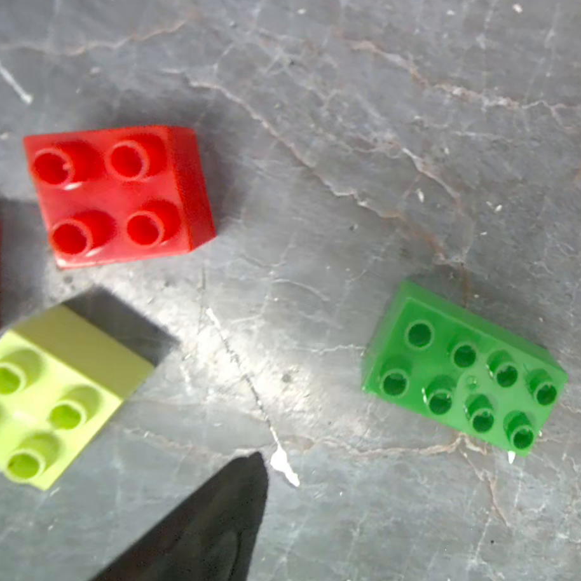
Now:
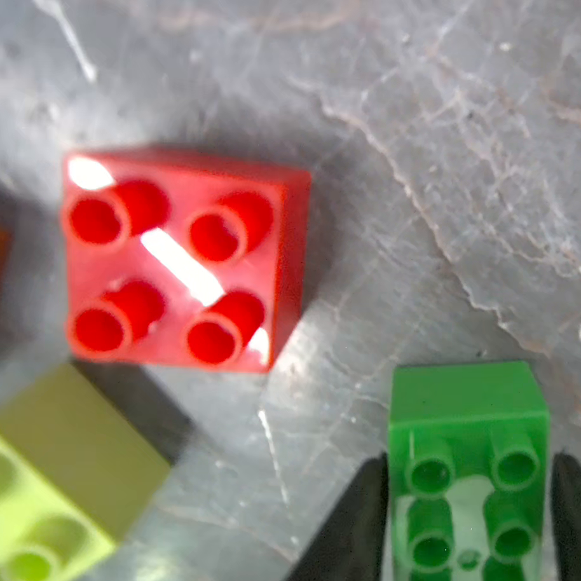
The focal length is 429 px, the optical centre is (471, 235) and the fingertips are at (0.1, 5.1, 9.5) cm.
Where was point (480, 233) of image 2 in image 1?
[325, 142]
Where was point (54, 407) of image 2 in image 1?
[57, 325]
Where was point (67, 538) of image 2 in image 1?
[87, 397]
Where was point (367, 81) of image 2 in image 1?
[214, 57]
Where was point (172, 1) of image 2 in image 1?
[70, 38]
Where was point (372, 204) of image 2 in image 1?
[243, 140]
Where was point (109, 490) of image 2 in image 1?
[109, 371]
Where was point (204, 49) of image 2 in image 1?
[99, 64]
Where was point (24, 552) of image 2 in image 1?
[59, 404]
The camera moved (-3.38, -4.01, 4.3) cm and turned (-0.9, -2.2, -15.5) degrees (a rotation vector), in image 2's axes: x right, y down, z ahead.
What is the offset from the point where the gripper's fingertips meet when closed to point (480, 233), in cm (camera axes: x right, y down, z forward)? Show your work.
Match in image 1: (325, 142)
Lens distortion: small
Corrected for the turn = (325, 142) rotated by (0.9, 2.2, 15.5) degrees = (373, 103)
Disparity in y = 103 - 233 = -130 px
Pixels from centre = 103 - 235 = -132 px
Depth = (focal length * move down - pixels from centre * move ahead) / disparity = (429 * (-4.01) - (-132) * 4.3) / (-130) = (-1720.29 - (-567.6)) / (-130) = -1152.69 / (-130) = 8.9 cm
Right of the camera = (x - centre x) * depth / focal length = (480 - 471) * 8.9 / 429 = 0.2 cm
Down from the camera = (y - centre y) * depth / focal length = (233 - 235) * 8.9 / 429 = 0.0 cm
From the fingertips = (right, down, depth) - fingertips = (0.2, 0.0, 8.9) - (0.1, 5.1, 9.5) = (0.1, -5.1, -0.6) cm
Between the fingers? no
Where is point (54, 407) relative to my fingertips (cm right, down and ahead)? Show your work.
Match in image 1: (57, 325)
Lens distortion: small
Corrected for the turn = (57, 325) rotated by (0.9, 2.2, 15.5) degrees = (80, 208)
Disparity in y = 208 - 407 = -199 px
Pixels from centre = 208 - 235 = -27 px
Depth = (focal length * move down - pixels from centre * move ahead) / disparity = (429 * (-4.01) - (-27) * 4.3) / (-199) = (-1720.29 - (-116.1)) / (-199) = -1604.19 / (-199) = 8.1 cm
Right of the camera ≈ -8.0 cm
Down from the camera ≈ 3.0 cm
From the fingertips = (right, down, depth) - fingertips = (-8.0, 3.0, 8.1) - (0.1, 5.1, 9.5) = (-8.1, -2.1, -1.4) cm
Between the fingers? no
